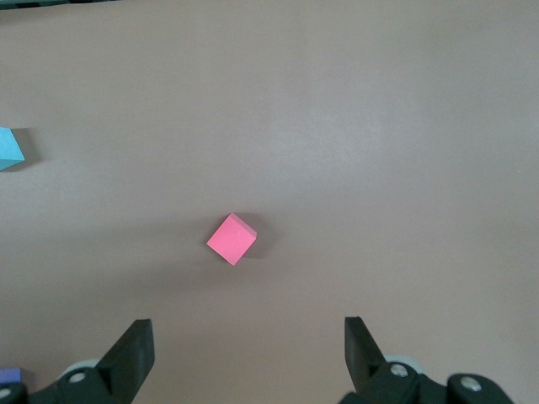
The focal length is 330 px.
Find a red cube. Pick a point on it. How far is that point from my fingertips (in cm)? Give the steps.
Where the fingertips would meet: pixel (250, 321), depth: about 16.4 cm
Red cube: pixel (232, 239), depth: about 54.0 cm
Forward = object depth - fingertip depth = 54.0 - 16.4 = 37.6 cm
Right of the fingertips: about -5.5 cm
Down from the fingertips: about 0.0 cm
Total distance = sqrt(forward^2 + right^2 + down^2) = sqrt(37.6^2 + (-5.5)^2 + 0.0^2) = 38.0 cm
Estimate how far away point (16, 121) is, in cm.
58.1
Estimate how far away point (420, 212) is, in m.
0.594
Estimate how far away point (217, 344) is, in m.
0.615
